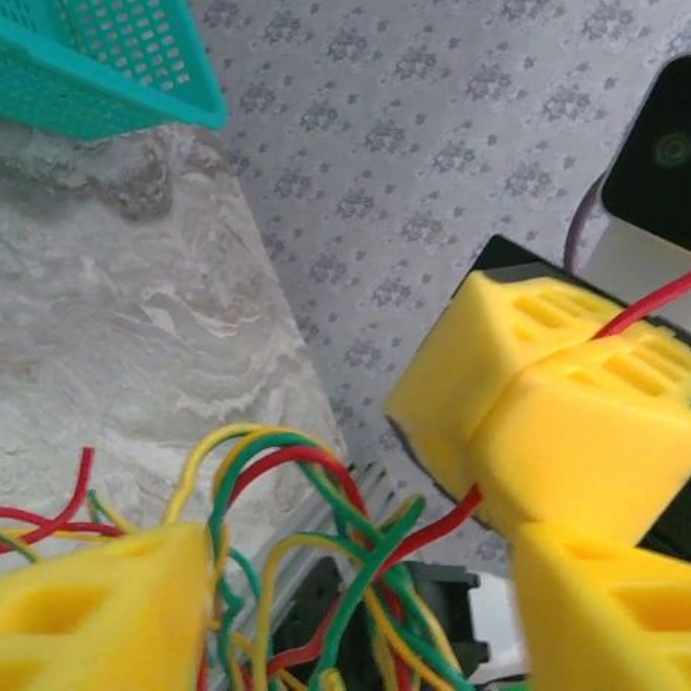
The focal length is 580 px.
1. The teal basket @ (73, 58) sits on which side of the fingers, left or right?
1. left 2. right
1. left
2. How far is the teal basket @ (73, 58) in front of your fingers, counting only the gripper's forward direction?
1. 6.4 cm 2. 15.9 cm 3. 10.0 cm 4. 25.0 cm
4. 25.0 cm
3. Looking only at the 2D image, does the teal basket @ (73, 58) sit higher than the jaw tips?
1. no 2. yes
2. yes
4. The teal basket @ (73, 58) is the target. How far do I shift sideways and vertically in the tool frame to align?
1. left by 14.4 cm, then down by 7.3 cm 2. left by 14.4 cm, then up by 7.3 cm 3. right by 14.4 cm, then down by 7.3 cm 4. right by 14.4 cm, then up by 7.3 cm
2. left by 14.4 cm, then up by 7.3 cm
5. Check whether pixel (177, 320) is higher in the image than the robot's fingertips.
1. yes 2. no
1. yes
